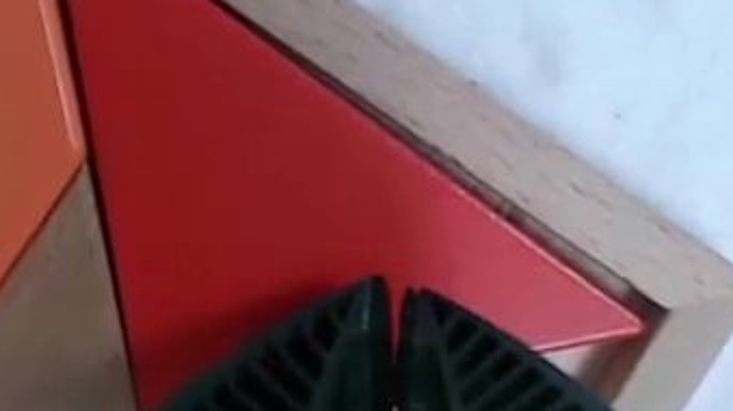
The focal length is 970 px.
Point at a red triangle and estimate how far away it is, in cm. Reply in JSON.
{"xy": [286, 195], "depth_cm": 13.3}
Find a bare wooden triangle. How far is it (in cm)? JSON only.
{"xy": [22, 349], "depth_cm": 13.0}
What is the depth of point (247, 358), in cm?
11.0
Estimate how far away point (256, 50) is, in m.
0.13
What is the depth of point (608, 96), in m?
0.14
